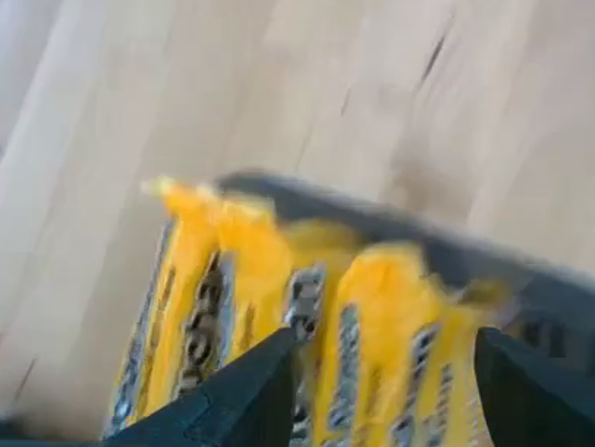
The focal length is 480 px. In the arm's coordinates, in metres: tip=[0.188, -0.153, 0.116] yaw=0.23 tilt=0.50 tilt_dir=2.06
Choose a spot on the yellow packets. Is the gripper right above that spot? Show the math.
Yellow packets: at (380, 367)
Going straight down, the gripper lands at: (390, 341)
Offset right in the picture ≈ -0.004 m
Offset up in the picture ≈ -0.007 m
Picture right, in the arm's axes = (cos(yaw), sin(yaw)) = (cos(0.23), sin(0.23)) = (0.974, 0.228)
Picture up, in the arm's axes = (-sin(yaw), cos(yaw)) = (-0.228, 0.974)
Move = offset right × picture right + offset up × picture up = -0.004 × (0.974, 0.228) + (-0.007) × (-0.228, 0.974) = (-0.002, -0.008) m
Target = tip + move = (0.188, -0.153) + (-0.002, -0.008) = (0.186, -0.161) m
Distance to move = √((-0.002)² + (-0.008)²) = 0.008 m
Lined up (within 0.02 m)? 0.008 < 0.02, so yes
